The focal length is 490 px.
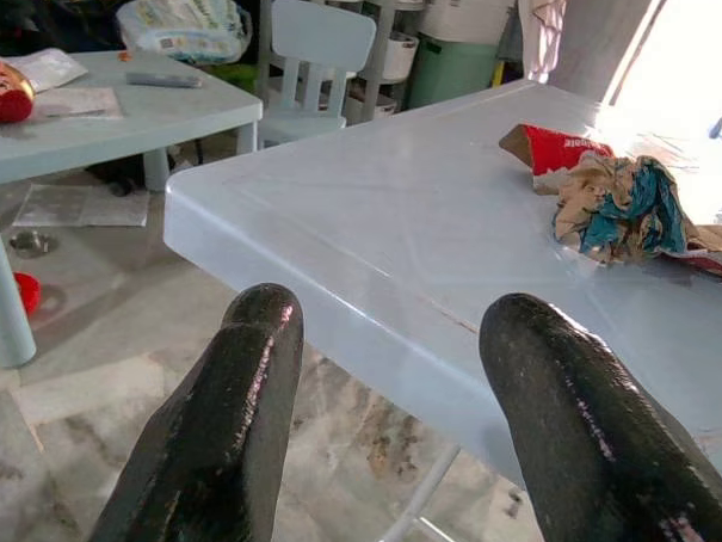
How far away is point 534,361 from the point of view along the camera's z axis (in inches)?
3.19

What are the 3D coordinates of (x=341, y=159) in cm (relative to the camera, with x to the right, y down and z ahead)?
(-1.5, -8.7, 37.3)

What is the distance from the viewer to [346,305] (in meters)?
0.23

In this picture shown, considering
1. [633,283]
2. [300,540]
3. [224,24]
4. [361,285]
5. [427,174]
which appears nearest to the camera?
[361,285]

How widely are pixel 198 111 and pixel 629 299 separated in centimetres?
102.6

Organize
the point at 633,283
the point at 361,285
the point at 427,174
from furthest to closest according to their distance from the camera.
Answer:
1. the point at 427,174
2. the point at 633,283
3. the point at 361,285

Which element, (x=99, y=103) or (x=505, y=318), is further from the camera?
(x=99, y=103)

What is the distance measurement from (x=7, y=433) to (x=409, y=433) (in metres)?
0.77

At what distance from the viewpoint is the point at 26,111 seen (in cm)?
87.6

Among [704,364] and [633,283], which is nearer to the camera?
[704,364]

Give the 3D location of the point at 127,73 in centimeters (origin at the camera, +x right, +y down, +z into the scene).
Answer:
(-57.1, -48.3, 116.9)

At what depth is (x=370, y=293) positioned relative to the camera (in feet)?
0.79

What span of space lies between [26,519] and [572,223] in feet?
3.09

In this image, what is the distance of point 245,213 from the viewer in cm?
27.5

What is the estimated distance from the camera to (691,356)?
254 mm

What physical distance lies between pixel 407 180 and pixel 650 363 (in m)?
0.20

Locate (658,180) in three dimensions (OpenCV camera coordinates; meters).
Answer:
(0.179, -0.054, 0.290)

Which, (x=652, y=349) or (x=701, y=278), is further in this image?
(x=701, y=278)

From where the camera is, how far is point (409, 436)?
1.03 m

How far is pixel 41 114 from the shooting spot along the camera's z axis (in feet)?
3.04

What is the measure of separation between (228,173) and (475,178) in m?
0.20

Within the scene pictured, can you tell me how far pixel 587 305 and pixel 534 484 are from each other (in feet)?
0.72

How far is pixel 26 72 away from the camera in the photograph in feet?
3.38
